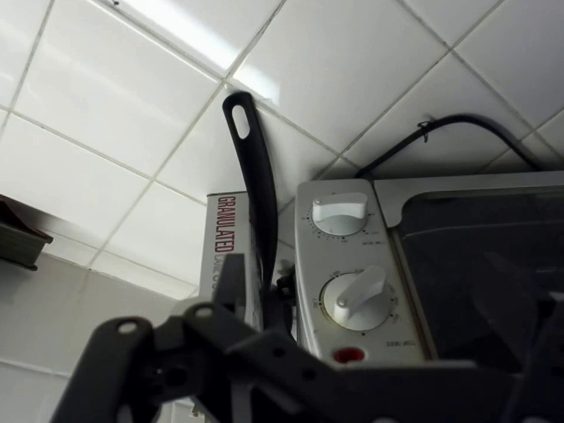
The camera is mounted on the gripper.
<question>Could you estimate how far the handle @ (258, 170) is from the camera?
A. 1076 millimeters
B. 594 millimeters
C. 327 millimeters</question>
<answer>C</answer>
<question>Which sits further from the lens, the spot at (76, 326) or the white oven control panel @ (342, 252)?
A. the white oven control panel @ (342, 252)
B. the spot at (76, 326)</question>
<answer>B</answer>
<question>From where this photo was taken, how far away is the spot at (369, 33)?
A. 129 millimeters
B. 279 millimeters
C. 602 millimeters
D. 60 millimeters</question>
<answer>B</answer>
<question>What's nearer the camera in this picture, the spot at (31, 228) or the spot at (139, 274)?
A. the spot at (139, 274)
B. the spot at (31, 228)</question>
<answer>B</answer>
<question>How far away from the viewer does the spot at (117, 282) sit?
A. 64 millimeters
B. 437 millimeters
C. 230 millimeters
D. 121 millimeters</question>
<answer>B</answer>
<question>How far into the scene is the spot at (455, 290), counting from the camera?
A. 281 millimeters
B. 1352 millimeters
C. 474 millimeters
D. 801 millimeters</question>
<answer>A</answer>
